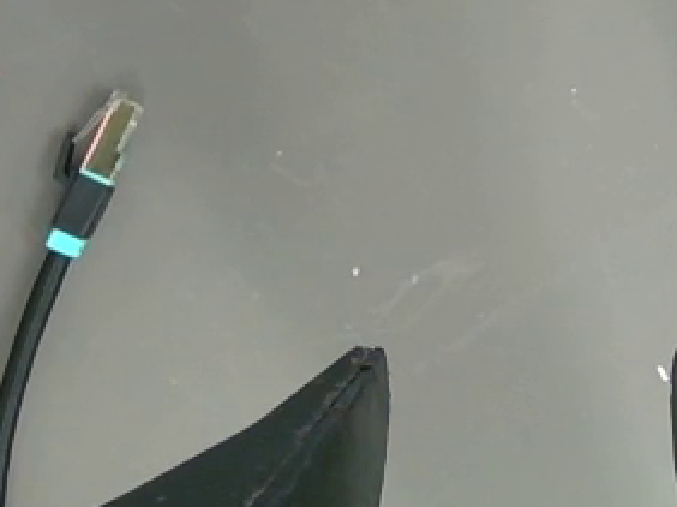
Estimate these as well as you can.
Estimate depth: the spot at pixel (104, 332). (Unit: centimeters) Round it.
It's about 28 cm away.
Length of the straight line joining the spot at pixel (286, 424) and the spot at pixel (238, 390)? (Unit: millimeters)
Around 186 mm, point to point.
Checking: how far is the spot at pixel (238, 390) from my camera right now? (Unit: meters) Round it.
Around 0.30 m.
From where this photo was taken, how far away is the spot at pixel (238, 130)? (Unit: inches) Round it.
About 11 in from the camera.
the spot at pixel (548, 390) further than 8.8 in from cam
yep
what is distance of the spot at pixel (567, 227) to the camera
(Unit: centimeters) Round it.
It's about 33 cm away.
